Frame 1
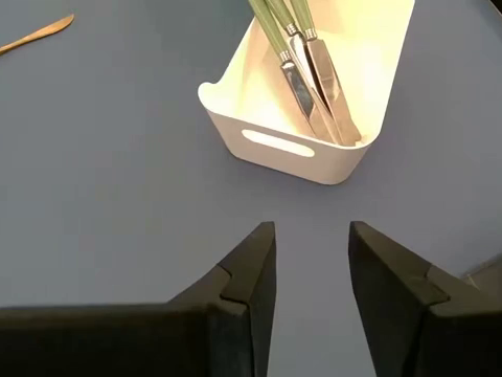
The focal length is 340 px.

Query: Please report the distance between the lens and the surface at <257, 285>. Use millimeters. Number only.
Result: 68
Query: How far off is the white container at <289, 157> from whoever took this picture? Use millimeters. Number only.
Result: 277
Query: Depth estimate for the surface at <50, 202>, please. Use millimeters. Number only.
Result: 327
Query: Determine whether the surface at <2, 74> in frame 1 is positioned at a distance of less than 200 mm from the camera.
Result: No
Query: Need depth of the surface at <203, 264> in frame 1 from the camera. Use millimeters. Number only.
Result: 290
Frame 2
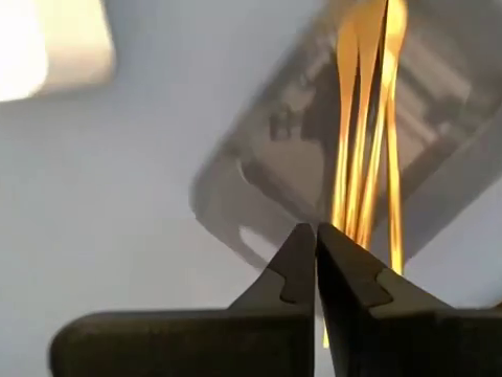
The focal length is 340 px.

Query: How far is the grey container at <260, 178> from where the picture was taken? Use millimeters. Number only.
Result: 269
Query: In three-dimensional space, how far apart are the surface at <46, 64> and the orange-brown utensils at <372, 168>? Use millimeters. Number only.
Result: 197
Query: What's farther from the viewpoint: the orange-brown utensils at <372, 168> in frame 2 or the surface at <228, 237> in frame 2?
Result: surface at <228, 237> in frame 2
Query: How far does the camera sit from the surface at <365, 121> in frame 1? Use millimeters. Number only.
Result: 326
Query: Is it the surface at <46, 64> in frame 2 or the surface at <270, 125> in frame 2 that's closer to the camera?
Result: surface at <46, 64> in frame 2
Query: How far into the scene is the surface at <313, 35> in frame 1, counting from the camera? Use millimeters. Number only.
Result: 310
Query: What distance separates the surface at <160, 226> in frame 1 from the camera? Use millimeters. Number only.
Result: 308
